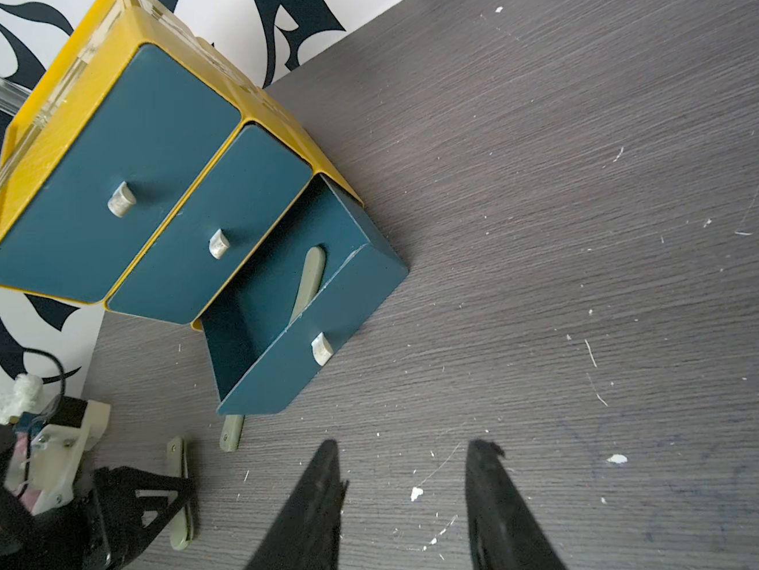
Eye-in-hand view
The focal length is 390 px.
To center on the bottom drawer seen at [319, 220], the arm must translate left.
The remaining forward travel before the fingers are even with the bottom drawer is 0.333 meters.
